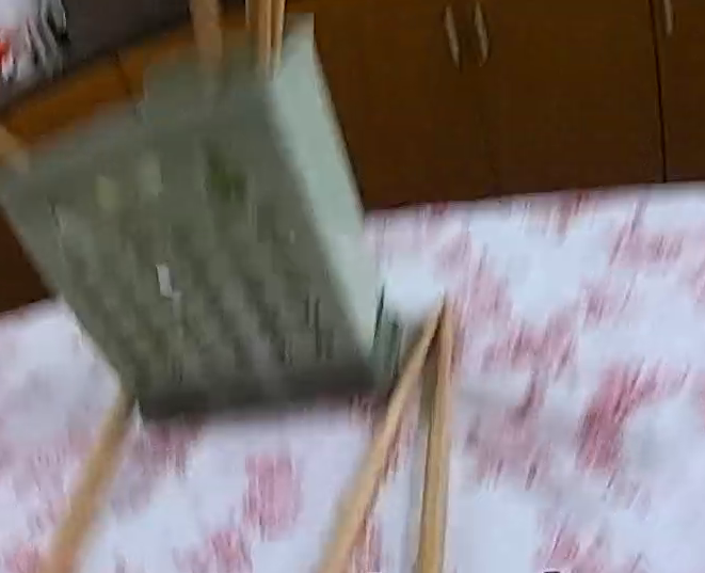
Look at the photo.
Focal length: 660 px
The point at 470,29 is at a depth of 124.4 cm.
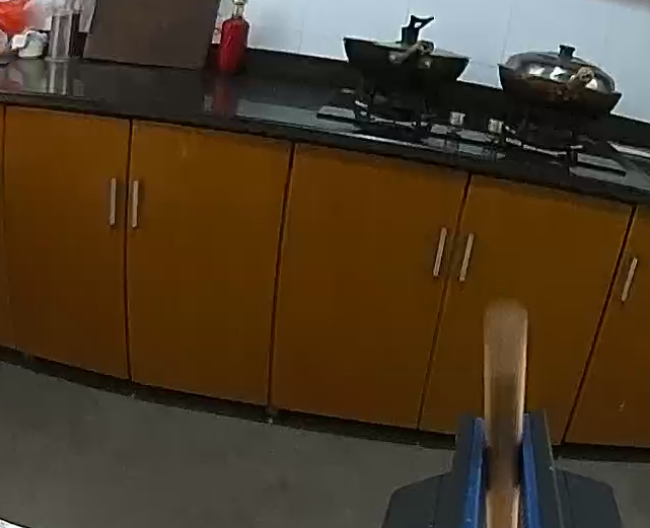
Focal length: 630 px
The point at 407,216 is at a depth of 130.9 cm.
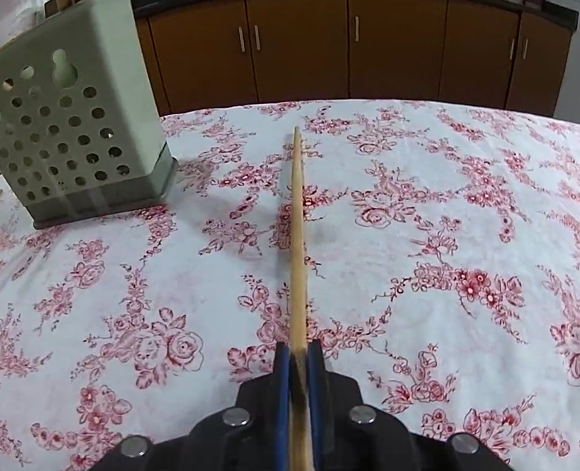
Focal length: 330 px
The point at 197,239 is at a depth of 18.0 cm.
